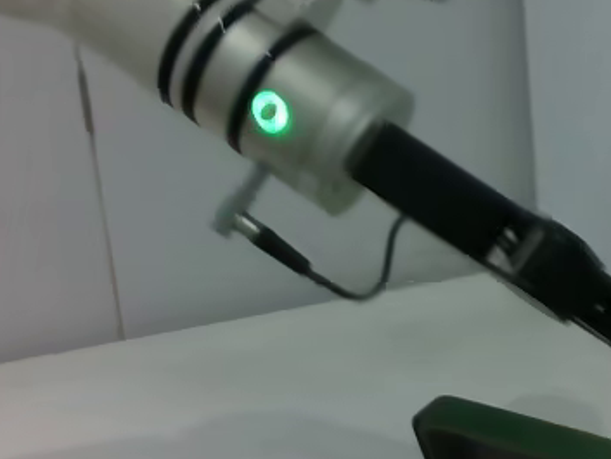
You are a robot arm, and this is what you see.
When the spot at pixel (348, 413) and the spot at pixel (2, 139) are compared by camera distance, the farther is the spot at pixel (2, 139).
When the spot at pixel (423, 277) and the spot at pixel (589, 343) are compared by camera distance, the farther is the spot at pixel (423, 277).
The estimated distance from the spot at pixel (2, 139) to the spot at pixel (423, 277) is 36 cm.
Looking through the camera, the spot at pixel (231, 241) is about 81 cm away.
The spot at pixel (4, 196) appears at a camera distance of 74 cm.
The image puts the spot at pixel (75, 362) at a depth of 74 cm.
